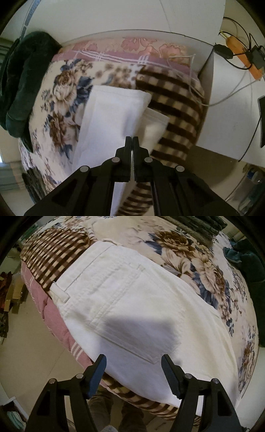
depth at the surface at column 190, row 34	21.1 cm
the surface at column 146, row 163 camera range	7.3 cm
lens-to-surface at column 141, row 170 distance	7.0 cm
